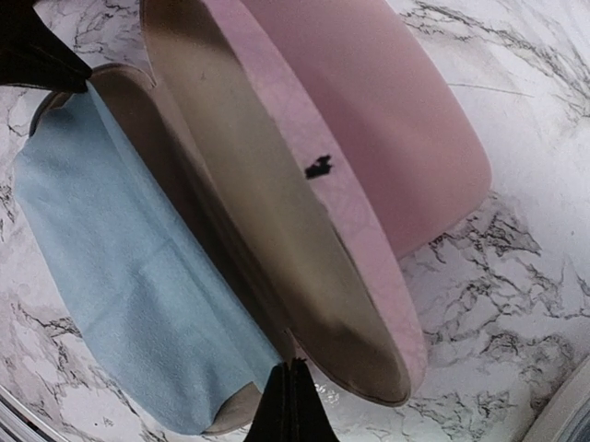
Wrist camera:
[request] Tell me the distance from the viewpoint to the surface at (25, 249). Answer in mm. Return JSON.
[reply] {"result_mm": 128}
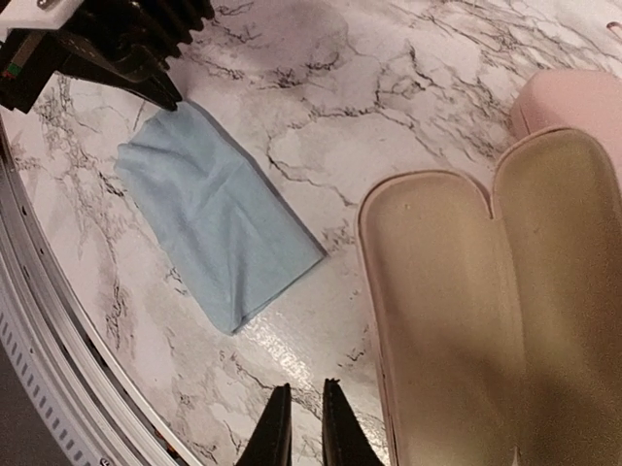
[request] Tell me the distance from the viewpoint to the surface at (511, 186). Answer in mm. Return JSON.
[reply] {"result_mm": 115}
